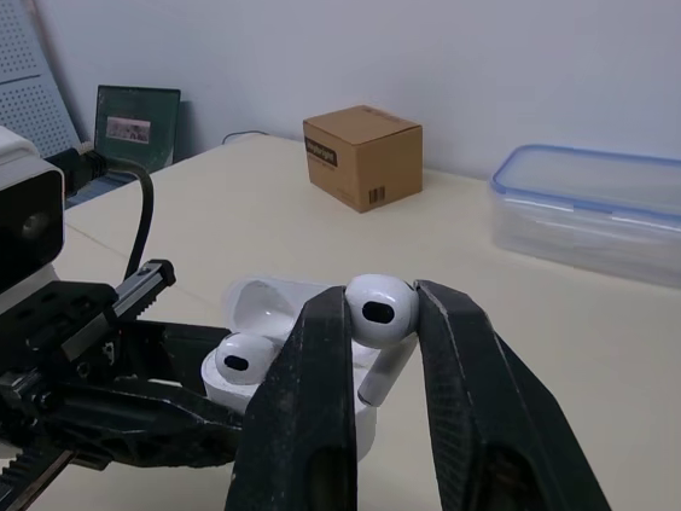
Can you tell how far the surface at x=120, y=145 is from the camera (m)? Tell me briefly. The surface at x=120, y=145 has a depth from the camera of 1.09 meters.
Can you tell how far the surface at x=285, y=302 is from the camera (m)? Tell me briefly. The surface at x=285, y=302 has a depth from the camera of 0.13 meters.
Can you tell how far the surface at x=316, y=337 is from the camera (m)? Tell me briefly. The surface at x=316, y=337 has a depth from the camera of 0.08 meters.
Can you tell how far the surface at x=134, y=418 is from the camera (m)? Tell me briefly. The surface at x=134, y=418 has a depth from the camera of 0.12 meters.
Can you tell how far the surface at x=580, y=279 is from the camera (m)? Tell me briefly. The surface at x=580, y=279 has a depth from the camera of 0.45 meters.
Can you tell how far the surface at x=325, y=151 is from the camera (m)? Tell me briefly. The surface at x=325, y=151 has a depth from the camera of 0.62 meters.
